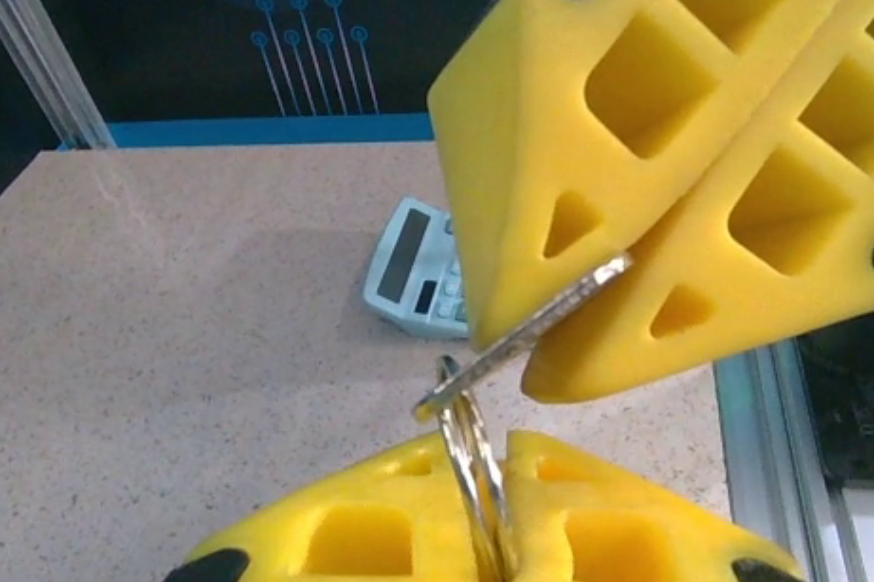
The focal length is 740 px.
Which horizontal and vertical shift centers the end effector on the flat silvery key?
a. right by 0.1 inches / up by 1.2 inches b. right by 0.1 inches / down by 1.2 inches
a

